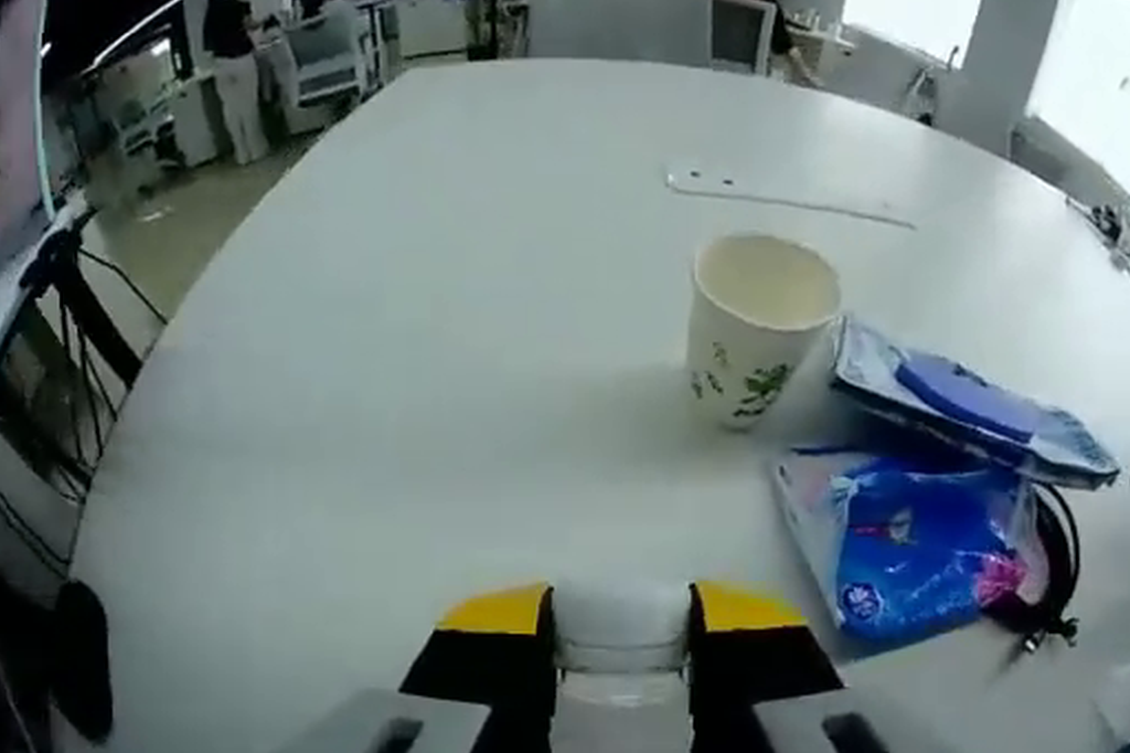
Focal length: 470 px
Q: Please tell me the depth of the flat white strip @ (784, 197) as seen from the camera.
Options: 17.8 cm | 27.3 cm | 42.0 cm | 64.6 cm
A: 42.0 cm
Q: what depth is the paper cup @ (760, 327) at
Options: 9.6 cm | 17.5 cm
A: 17.5 cm
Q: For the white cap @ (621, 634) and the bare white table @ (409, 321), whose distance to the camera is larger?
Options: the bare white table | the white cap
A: the bare white table
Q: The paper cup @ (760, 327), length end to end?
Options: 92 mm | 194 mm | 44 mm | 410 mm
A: 92 mm
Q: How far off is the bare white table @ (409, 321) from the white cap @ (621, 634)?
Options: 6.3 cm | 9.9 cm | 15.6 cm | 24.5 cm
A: 24.5 cm
